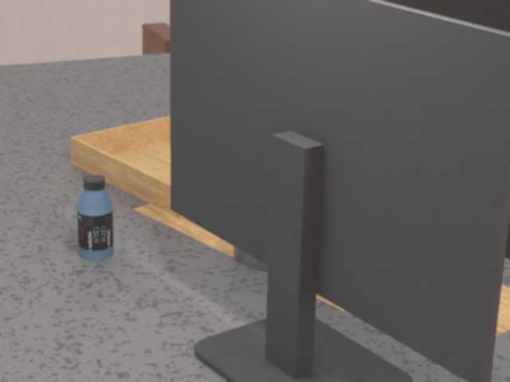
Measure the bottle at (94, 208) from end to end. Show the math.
Physical size ≈ 11.9 cm
Edge pixels: (93, 174), (96, 260)
Size in the image = √((96 − 93)² + (260 − 174)²) = 86 px
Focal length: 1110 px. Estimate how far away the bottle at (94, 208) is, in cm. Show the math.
Depth = focal length × physical size ÷ size in the image = 1110 × 11.9 ÷ 86 = 153.6 cm
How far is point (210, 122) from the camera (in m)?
1.306
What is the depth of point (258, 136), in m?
1.233
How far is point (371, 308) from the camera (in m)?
1.132
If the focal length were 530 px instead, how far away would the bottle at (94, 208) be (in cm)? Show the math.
Depth = focal length × physical size ÷ size in the image = 530 × 11.9 ÷ 86 = 73.3 cm
